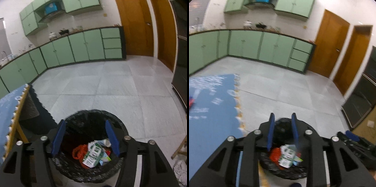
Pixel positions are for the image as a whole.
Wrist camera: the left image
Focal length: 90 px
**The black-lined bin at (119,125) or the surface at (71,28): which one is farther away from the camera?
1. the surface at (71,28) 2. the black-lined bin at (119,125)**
1.

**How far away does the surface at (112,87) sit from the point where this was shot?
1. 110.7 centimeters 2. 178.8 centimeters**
1.

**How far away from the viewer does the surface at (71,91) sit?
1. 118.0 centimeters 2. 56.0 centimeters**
1.

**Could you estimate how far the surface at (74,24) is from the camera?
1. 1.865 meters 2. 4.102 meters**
1.

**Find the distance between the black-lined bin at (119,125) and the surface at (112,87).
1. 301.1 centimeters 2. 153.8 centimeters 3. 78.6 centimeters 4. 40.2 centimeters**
3.

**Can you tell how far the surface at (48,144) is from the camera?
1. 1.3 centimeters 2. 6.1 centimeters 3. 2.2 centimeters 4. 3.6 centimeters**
2.

